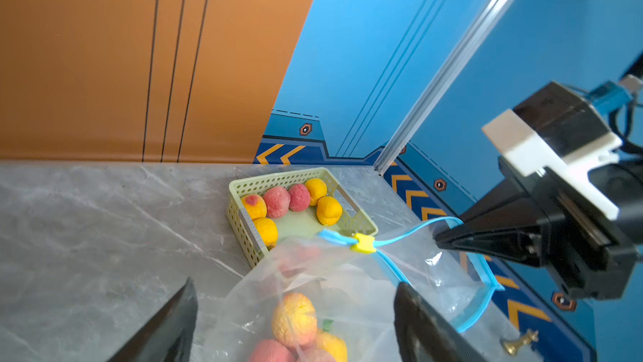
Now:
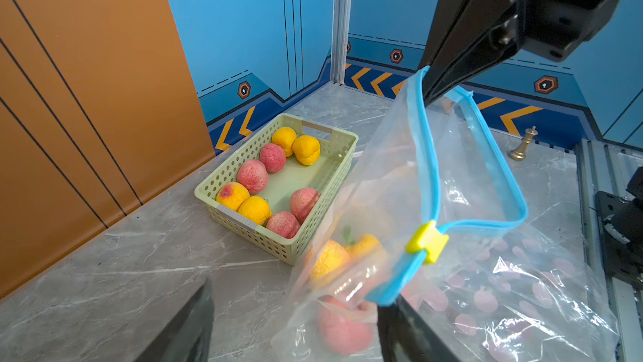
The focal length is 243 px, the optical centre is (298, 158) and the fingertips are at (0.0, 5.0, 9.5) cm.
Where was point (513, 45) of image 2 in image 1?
[536, 258]
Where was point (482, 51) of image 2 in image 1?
[510, 244]
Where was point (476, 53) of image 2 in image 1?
[503, 241]
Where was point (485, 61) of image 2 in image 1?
[508, 253]
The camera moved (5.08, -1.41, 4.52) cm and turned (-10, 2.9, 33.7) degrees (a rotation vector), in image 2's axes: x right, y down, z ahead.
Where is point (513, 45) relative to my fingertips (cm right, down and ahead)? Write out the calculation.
Match in image 1: (536, 258)
Lens distortion: small, but non-square pixels can throw off triangulation
Depth ≈ 16.6 cm
Right of the camera ≈ 14.8 cm
Down from the camera ≈ -7.2 cm
From the fingertips = (right, down, depth) − fingertips = (14.8, -7.2, 16.6) − (0.0, 5.0, 9.5) = (14.8, -12.2, 7.1) cm
Between the fingers? no
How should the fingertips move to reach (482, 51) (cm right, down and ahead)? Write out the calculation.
Match in image 1: (510, 244)
Lens distortion: small, but non-square pixels can throw off triangulation
Depth ≈ 17.5 cm
Right of the camera ≈ 13.3 cm
Down from the camera ≈ -7.2 cm
From the fingertips = (right, down, depth) − fingertips = (13.3, -7.2, 17.5) − (0.0, 5.0, 9.5) = (13.3, -12.2, 8.0) cm
Between the fingers? no
